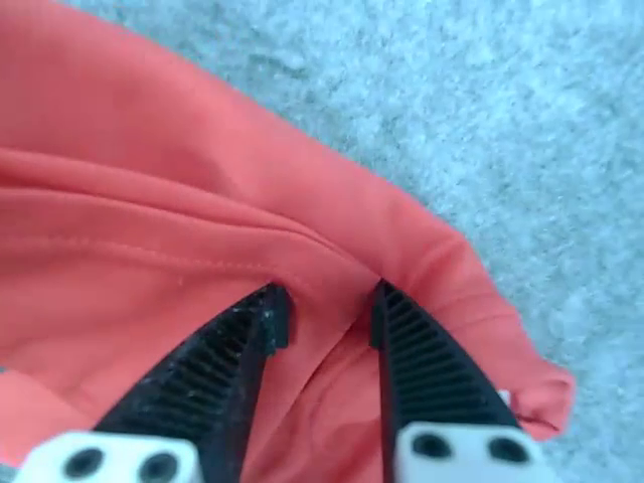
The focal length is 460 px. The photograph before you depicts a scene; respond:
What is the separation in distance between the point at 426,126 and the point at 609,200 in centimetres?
5.8

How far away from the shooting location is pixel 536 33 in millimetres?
114

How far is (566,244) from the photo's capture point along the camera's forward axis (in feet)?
0.451

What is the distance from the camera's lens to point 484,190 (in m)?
0.132

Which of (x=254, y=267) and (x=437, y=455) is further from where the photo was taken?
(x=254, y=267)

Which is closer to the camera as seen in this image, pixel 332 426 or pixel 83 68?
pixel 83 68

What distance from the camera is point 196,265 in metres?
0.137

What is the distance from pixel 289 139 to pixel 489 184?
59mm

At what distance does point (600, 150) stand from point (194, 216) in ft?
0.373

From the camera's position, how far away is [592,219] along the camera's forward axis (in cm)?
13.4

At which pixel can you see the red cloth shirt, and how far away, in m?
(151,200), 0.129 m

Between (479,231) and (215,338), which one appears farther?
(479,231)

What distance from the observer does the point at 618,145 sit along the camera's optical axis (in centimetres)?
12.5

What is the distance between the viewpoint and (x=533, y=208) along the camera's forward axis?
5.25 inches

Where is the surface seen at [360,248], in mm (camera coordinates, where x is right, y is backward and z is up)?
(13, -132, -4)

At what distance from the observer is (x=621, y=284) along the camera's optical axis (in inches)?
5.57

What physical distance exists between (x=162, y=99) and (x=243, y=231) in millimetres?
41

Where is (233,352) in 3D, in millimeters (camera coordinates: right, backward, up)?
(-18, -102, -26)
